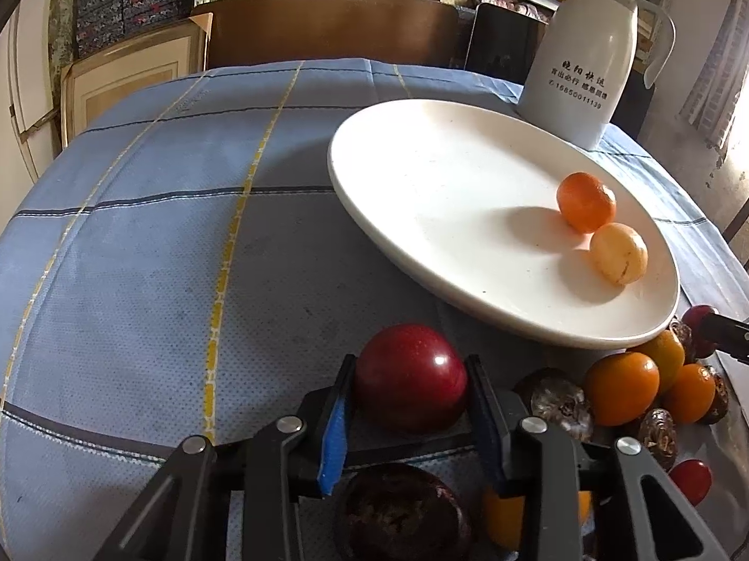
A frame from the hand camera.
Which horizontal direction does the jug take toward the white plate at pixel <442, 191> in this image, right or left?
left
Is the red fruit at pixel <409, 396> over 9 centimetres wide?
No.
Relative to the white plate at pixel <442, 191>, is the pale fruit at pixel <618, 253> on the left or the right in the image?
right
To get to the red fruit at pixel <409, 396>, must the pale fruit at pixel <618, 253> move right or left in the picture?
left
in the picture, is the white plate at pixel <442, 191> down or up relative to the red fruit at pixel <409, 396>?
up
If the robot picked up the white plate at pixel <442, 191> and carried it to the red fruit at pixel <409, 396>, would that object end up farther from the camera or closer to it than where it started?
closer
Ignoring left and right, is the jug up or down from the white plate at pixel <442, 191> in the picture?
up
